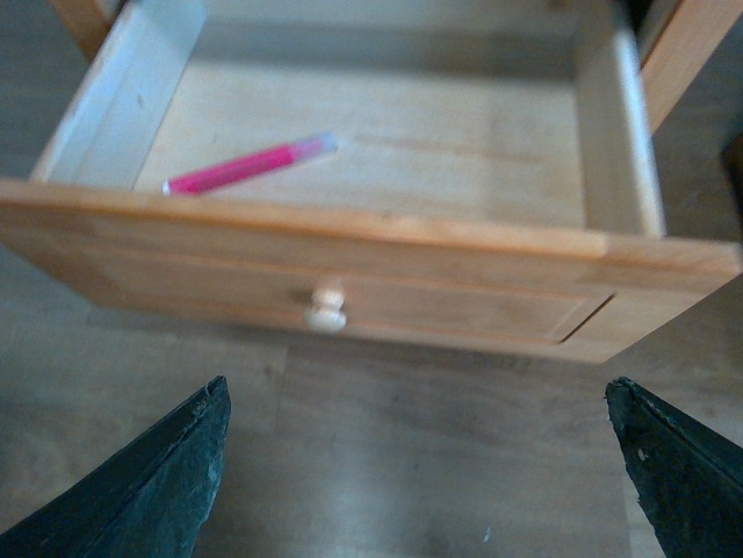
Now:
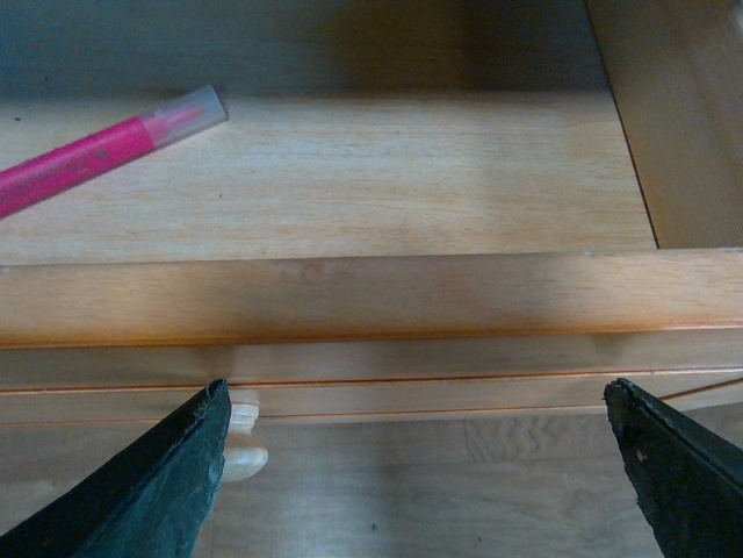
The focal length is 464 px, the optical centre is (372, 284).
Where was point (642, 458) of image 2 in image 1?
on the gripper
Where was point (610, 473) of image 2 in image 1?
[582, 389]
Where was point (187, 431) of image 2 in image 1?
on the gripper
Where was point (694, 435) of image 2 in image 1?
on the gripper
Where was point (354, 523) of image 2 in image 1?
[383, 394]
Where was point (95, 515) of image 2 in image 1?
on the gripper
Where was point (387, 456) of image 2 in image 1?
[413, 352]
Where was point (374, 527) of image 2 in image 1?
[397, 398]
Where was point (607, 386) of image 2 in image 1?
on the gripper
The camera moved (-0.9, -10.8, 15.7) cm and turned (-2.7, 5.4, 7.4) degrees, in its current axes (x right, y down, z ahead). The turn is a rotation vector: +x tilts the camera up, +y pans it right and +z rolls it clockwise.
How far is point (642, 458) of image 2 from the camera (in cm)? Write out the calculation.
Match in image 1: it moves with the camera, so can't triangulate
Estimated depth: about 8.6 cm
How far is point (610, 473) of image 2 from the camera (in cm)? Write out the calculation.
Match in image 1: (582, 389)
Lens distortion: small
Corrected for the turn = (582, 389) rotated by (2.7, -5.4, -7.4) degrees = (540, 339)
Shift in y = 339 - 473 = -134 px
Pixels from centre = 339 - 284 = 55 px
Depth = (focal length * move down - pixels from centre * move ahead) / shift = (464 * (-10.8) - 55 * 15.7) / (-134) = (-5011.2 - 863.5) / (-134) = -5874.7 / (-134) = 43.8 cm
